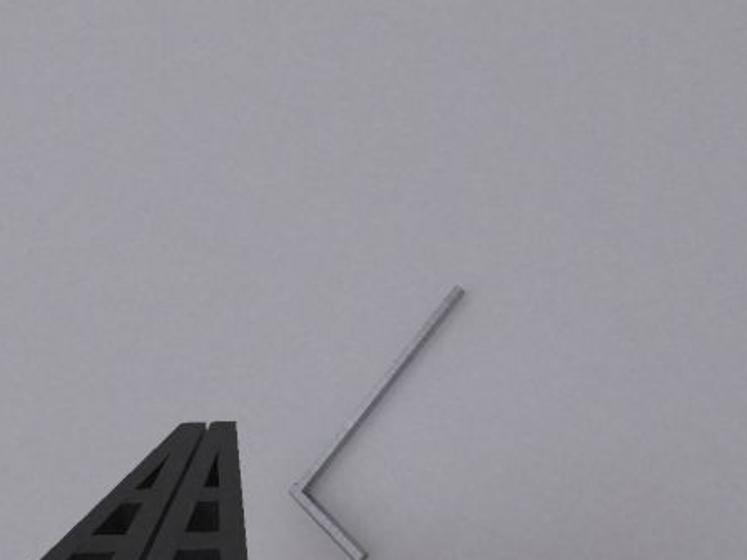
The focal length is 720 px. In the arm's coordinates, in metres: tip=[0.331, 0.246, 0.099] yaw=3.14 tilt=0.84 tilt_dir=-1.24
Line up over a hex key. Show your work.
Hex key: pixel (351, 428)
Spot straight below the gripper: (341, 503)
Gap right in the image ≈ 0.004 m
Gap up in the image ≈ 0.017 m
Image right, in the arm's axes = (cos(yaw), sin(yaw)) = (cos(3.14), sin(3.14)) = (-1.000, 0.002)
Image up, in the arm's axes = (-sin(yaw), cos(yaw)) = (-0.002, -1.000)
Move = gap right × image right + gap up × image up = 0.004 × (-1.000, 0.002) + 0.017 × (-0.002, -1.000) = (-0.004, -0.017) m
Goal = tip + move = (0.331, 0.246) + (-0.004, -0.017) = (0.327, 0.229) m
Length of the move = √((-0.004)² + (-0.017)²) = 0.017 m
Lined up already (within 0.02 m)? 0.017 < 0.02, so yes
